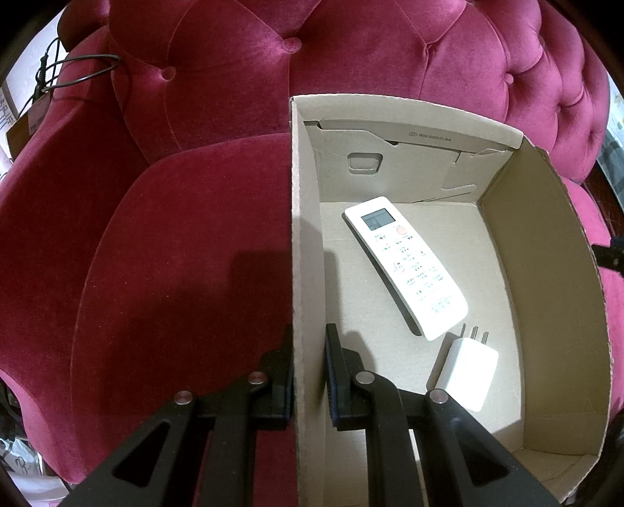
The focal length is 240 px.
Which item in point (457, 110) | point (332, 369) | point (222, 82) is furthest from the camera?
point (222, 82)

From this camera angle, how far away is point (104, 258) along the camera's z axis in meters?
0.223

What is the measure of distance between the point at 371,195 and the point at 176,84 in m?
0.313

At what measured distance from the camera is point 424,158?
0.572ft

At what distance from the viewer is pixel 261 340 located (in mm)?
175

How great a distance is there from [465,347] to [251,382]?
154 mm

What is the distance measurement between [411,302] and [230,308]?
0.462 feet

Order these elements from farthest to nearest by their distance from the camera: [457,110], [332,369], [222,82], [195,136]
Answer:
[195,136]
[222,82]
[457,110]
[332,369]

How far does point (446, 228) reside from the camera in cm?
21.3

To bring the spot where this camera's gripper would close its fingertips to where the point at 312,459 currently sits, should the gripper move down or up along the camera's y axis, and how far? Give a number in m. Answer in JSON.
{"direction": "down", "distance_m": 0.033}

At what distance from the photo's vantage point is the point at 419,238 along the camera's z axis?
0.614ft

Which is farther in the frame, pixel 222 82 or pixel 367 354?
pixel 222 82

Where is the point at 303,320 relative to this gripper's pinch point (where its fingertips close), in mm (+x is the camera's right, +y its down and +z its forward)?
(-1, -17, -51)

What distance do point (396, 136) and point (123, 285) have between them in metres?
0.296

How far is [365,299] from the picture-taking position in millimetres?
189

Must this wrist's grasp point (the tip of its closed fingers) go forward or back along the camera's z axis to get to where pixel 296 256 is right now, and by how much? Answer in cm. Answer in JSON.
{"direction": "back", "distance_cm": 4.5}

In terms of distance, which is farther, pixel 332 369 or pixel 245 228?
pixel 245 228

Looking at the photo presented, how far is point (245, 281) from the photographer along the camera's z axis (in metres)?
0.199

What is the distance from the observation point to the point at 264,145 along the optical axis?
0.965 ft

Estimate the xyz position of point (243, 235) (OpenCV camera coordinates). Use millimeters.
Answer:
(-59, -31, 221)

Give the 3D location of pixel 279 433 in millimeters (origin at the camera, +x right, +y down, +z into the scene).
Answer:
(-20, 119, 143)

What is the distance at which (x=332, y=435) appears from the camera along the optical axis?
0.146 meters

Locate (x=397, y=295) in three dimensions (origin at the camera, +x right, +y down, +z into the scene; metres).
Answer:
(0.075, 0.022, 0.189)

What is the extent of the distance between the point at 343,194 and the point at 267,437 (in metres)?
0.217

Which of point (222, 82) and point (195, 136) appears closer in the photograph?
point (222, 82)

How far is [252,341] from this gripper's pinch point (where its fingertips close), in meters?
0.065
